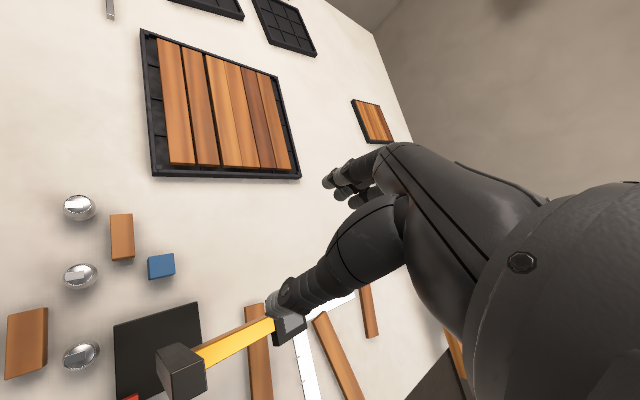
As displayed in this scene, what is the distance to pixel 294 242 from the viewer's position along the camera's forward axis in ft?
2.463

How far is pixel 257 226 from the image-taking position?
0.690 m

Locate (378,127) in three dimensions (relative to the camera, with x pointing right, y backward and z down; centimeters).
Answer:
(33.4, -131.5, -41.3)

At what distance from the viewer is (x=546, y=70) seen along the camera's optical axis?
1940 millimetres

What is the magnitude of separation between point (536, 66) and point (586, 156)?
33.80 inches

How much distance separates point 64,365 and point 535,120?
2958mm

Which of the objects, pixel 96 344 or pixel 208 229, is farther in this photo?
pixel 208 229

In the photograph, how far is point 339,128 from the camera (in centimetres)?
112.3

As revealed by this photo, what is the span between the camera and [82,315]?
421 millimetres

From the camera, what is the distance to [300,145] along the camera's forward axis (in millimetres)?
917

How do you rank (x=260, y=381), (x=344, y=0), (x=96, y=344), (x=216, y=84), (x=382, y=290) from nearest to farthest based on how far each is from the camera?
(x=96, y=344), (x=260, y=381), (x=216, y=84), (x=382, y=290), (x=344, y=0)

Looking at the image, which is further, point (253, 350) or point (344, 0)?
point (344, 0)

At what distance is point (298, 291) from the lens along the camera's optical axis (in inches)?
4.03

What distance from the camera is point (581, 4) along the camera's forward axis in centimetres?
178.2

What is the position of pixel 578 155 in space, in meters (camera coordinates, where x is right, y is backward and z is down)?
(2.045, -1.825, -0.352)

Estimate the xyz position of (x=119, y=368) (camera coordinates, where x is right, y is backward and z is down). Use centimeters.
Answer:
(-35.5, -40.8, 29.8)

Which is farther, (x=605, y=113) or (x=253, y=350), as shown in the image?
(x=605, y=113)

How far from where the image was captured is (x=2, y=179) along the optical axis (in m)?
0.416

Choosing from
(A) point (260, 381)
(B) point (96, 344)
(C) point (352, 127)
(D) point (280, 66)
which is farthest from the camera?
(C) point (352, 127)

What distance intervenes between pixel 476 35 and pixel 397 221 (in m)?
3.167

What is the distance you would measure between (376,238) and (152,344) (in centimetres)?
56.8

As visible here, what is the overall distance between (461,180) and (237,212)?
2.178ft

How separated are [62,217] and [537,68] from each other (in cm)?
305.0
